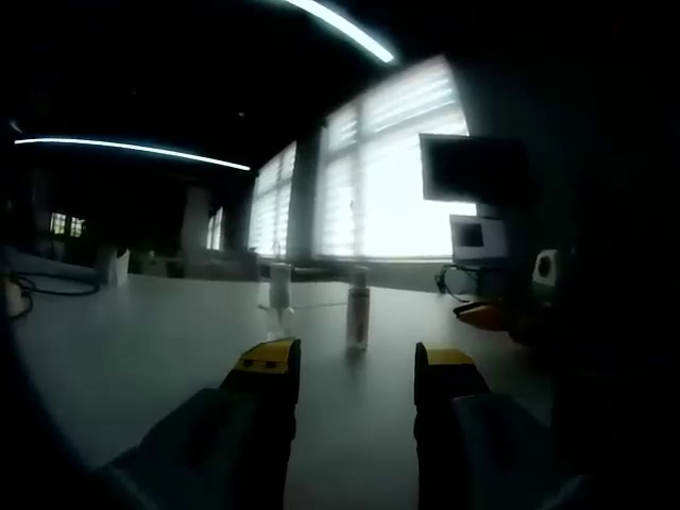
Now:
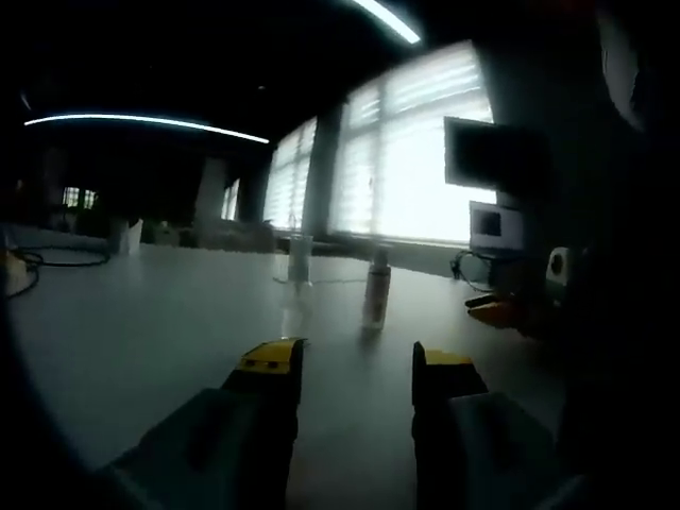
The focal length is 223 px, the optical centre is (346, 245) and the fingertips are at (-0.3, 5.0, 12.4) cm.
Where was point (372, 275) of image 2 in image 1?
[352, 297]
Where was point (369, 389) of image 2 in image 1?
[356, 405]
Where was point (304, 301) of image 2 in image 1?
[286, 326]
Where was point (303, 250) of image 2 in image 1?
[283, 276]
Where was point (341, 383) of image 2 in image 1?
[329, 400]
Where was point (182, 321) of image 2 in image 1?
[172, 348]
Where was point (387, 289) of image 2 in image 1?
[367, 310]
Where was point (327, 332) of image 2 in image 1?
[312, 354]
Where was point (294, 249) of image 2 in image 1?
[274, 275]
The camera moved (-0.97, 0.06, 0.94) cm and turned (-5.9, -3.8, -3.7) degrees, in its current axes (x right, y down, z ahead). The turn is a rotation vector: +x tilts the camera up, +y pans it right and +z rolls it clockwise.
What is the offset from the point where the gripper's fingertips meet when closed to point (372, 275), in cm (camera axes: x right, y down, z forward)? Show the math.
Same point in image 1: (352, 297)
Lens distortion: small
Corrected for the turn = (352, 297) rotated by (5.9, 3.8, 3.7) degrees = (364, 274)
Disparity in x = 364 − 372 = -8 px, too small to triangulate
Depth by eye ≈ 30.2 cm
Right of the camera = (x − centre x) × depth ÷ focal length = (372 − 346) × 30.2 ÷ 223 = 3.5 cm
Down from the camera = (y − centre y) × depth ÷ focal length = (275 − 245) × 30.2 ÷ 223 = 4.1 cm
Offset = (right, down, depth) − fingertips = (3.5, 4.1, 30.2) − (-0.3, 5.0, 12.4) = (3.8, -0.9, 17.8) cm
Would closing now pinch that exact spot? no
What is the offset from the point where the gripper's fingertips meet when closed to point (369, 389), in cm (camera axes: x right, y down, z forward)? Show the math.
Same point in image 1: (356, 405)
Lens distortion: too large to triangulate
Depth by eye ≈ 16.0 cm
Right of the camera ≈ 1.9 cm
Down from the camera ≈ 12.3 cm
Offset = (right, down, depth) − fingertips = (1.9, 12.3, 16.0) − (-0.3, 5.0, 12.4) = (2.2, 7.3, 3.6) cm
Would closing now pinch that exact spot? no
